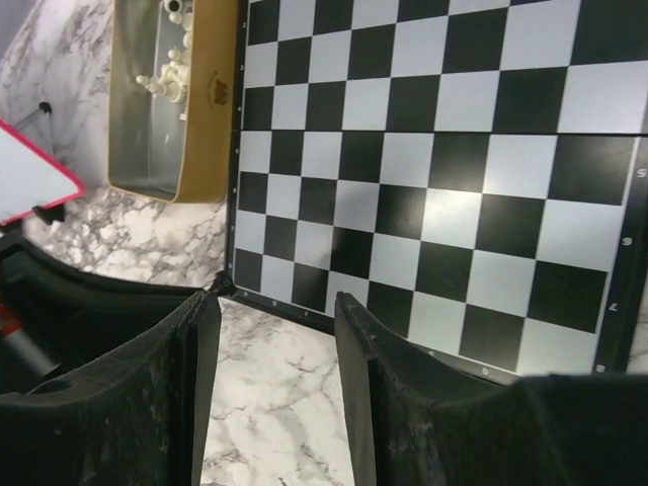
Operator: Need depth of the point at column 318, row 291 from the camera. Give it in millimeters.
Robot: Approx. 318 millimeters
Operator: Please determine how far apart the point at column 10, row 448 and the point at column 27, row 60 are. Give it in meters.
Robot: Approx. 0.745 meters
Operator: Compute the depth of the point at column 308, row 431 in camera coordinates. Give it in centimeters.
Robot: Approx. 35.6 centimeters
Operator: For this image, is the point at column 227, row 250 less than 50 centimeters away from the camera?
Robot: Yes
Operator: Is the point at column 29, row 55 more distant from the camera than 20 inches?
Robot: Yes
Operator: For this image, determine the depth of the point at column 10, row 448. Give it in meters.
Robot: Approx. 0.044 meters
